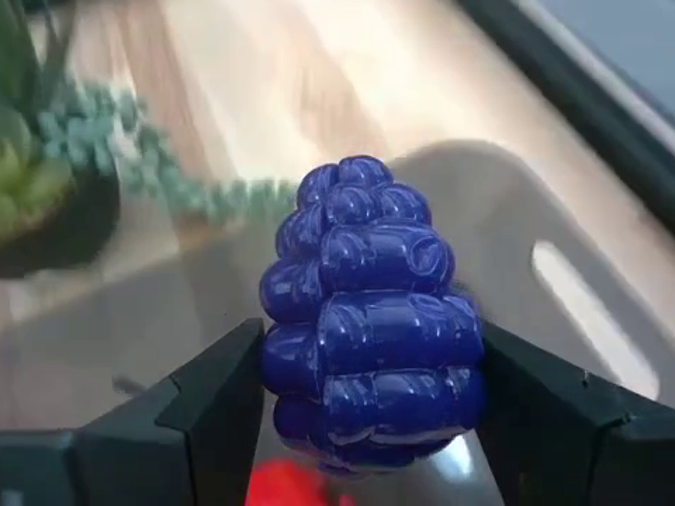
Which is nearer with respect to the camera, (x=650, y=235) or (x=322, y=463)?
(x=322, y=463)

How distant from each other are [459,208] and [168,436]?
0.489ft

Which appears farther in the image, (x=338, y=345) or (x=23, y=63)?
(x=23, y=63)

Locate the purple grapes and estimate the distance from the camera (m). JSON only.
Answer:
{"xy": [369, 312], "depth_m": 0.080}

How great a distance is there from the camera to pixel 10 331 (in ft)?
0.754

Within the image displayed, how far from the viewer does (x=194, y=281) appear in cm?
23.5

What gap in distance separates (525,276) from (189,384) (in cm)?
14.1

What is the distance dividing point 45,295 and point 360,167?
21.7 centimetres

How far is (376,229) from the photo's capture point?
0.087 meters

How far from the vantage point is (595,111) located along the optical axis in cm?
24.6

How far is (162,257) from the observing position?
0.796 feet

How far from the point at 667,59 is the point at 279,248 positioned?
1.141ft

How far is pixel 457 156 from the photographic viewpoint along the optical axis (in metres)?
0.161

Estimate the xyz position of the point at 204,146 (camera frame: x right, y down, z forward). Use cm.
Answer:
(-8.2, -6.5, 27.8)

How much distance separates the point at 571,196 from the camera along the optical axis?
243 millimetres

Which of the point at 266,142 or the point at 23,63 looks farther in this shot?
the point at 266,142

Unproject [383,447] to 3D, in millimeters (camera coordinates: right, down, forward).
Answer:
(8, 35, 82)

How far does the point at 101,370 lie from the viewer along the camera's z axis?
0.710 ft
